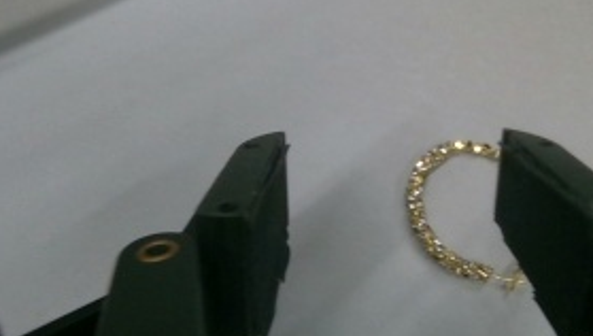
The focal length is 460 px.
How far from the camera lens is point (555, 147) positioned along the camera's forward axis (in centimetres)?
8.6

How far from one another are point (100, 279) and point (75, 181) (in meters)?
0.03

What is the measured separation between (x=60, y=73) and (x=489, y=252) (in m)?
0.14

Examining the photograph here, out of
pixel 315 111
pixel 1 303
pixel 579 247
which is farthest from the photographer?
pixel 315 111

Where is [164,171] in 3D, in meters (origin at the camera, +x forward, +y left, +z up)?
(0.139, 0.038, -0.001)

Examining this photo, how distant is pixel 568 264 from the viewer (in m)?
0.07

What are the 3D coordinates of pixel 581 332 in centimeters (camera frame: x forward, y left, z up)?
(7.1, -4.6, -2.7)

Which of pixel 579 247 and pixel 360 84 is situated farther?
pixel 360 84

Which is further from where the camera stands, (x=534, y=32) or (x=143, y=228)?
(x=534, y=32)

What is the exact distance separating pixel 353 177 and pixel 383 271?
0.095ft

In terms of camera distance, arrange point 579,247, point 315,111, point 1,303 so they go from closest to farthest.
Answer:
1. point 579,247
2. point 1,303
3. point 315,111

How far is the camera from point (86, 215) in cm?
13.3

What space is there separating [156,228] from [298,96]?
0.06 m

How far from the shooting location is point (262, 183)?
0.267 ft

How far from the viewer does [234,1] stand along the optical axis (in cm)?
16.7

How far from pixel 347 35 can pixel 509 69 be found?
0.06 meters

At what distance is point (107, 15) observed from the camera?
0.16 metres

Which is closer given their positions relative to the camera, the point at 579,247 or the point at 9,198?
the point at 579,247

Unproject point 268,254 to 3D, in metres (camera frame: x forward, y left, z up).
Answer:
(0.085, 0.005, -0.015)

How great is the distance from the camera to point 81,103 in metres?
0.15

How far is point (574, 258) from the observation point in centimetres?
7.0

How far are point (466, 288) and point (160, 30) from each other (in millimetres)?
128

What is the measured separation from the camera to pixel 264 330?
0.267 ft
